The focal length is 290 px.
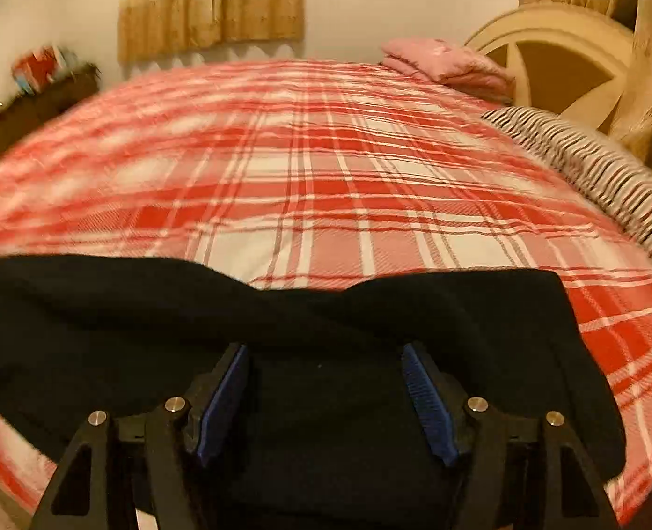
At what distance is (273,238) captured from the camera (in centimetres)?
18.7

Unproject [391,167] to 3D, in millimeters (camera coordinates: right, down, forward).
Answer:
(68, -101, 281)

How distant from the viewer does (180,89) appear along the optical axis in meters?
0.604

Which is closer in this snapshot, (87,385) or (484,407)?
(484,407)

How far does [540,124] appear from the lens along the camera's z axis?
0.434m

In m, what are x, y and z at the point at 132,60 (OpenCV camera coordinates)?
(-1.538, -1.654, 1.468)

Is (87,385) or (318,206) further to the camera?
(318,206)

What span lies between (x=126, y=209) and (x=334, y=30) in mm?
2135

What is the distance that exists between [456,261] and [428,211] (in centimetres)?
5.8

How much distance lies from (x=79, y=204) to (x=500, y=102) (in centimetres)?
128.6

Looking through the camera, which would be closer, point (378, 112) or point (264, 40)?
point (378, 112)

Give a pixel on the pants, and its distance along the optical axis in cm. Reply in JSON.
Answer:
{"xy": [111, 323], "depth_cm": 10.9}

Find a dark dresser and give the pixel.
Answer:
(36, 108)

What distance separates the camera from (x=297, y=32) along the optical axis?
5.076ft

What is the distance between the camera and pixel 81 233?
19.9cm

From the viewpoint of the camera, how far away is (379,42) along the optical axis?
1622 millimetres

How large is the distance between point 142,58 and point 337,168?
2453 millimetres

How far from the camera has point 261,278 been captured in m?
0.162

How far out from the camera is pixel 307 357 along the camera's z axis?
11.7 cm
